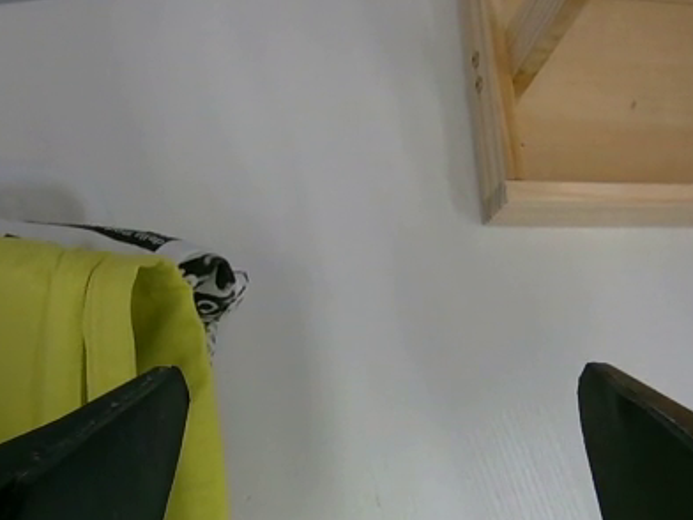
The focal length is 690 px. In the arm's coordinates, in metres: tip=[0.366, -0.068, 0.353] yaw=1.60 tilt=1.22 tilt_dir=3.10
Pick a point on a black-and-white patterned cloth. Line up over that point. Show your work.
Black-and-white patterned cloth: pixel (205, 280)
Going straight down, the gripper lands at: (291, 491)
Gap right in the image: about -0.051 m
Gap up in the image: about 0.074 m
Image right, in the arm's axes = (cos(yaw), sin(yaw)) = (cos(1.60), sin(1.60)) = (-0.029, 1.000)
Image up, in the arm's axes = (-sin(yaw), cos(yaw)) = (-1.000, -0.029)
Move = gap right * image right + gap up * image up = -0.051 * (-0.029, 1.000) + 0.074 * (-1.000, -0.029) = (-0.073, -0.053) m
New position = tip + move = (0.366, -0.068) + (-0.073, -0.053) = (0.293, -0.121) m
Distance to move = sqrt((-0.073)^2 + (-0.053)^2) = 0.090 m
Lined up already (within 0.02 m)? 0.090 >= 0.02, so no
